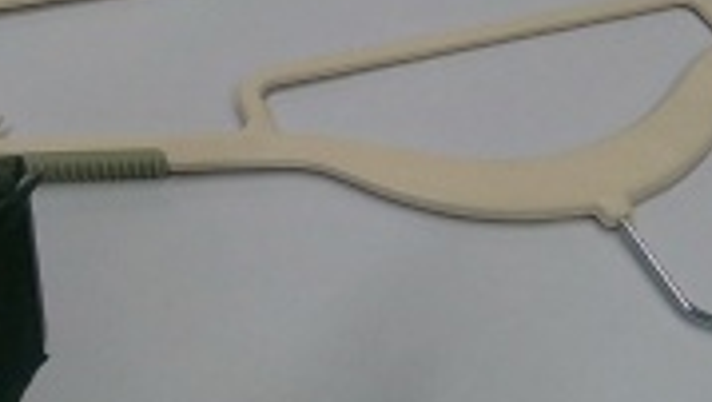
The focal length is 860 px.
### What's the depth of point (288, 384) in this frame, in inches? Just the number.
7.0

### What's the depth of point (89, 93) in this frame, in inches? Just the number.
8.9

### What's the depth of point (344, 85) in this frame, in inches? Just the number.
9.3

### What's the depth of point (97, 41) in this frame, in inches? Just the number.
9.4

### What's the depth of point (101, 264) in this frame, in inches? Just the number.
7.6

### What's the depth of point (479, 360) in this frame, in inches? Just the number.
7.3

